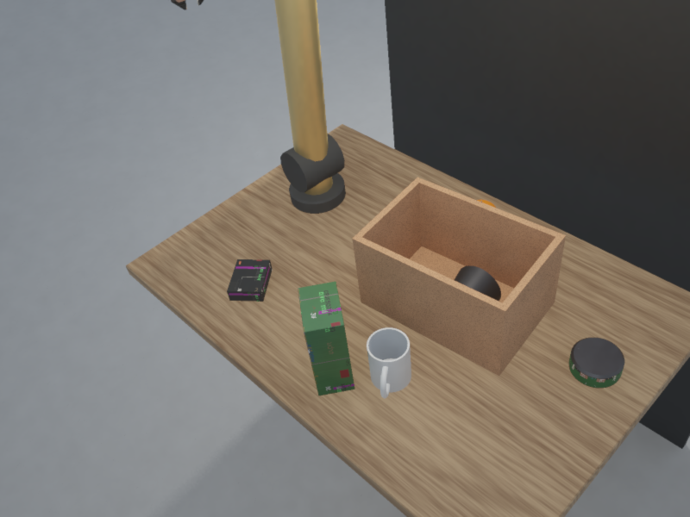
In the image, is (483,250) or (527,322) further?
(483,250)

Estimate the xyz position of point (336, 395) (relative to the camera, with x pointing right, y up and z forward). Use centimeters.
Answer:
(-1.4, -23.5, 117.0)

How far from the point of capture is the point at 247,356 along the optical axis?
1.25 meters

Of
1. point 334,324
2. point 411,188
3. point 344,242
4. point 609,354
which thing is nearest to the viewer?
point 334,324

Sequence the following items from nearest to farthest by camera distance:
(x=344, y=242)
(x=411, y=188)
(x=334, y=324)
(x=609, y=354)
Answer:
(x=334, y=324) → (x=609, y=354) → (x=411, y=188) → (x=344, y=242)

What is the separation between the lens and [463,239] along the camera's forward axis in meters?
1.30

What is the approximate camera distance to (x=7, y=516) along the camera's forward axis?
1884 mm

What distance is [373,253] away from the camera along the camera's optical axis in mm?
1182

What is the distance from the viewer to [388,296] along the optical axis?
1.24 meters

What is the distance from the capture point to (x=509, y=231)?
120.9 centimetres

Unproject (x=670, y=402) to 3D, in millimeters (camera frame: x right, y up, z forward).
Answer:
(831, -369, 1746)

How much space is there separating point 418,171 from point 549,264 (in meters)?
0.52

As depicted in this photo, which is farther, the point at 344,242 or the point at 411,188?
the point at 344,242

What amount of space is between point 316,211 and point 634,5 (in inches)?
28.89

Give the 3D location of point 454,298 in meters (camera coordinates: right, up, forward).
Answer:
(0.177, -0.065, 1.110)

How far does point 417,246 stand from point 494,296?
229 mm

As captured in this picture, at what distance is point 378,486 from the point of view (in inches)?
41.48

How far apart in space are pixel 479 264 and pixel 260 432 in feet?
3.19

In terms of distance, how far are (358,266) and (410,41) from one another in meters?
0.72

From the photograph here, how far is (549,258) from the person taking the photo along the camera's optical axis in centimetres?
112.5

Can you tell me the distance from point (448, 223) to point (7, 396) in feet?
5.33

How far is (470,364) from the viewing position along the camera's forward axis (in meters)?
1.19

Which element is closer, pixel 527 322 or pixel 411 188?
pixel 527 322
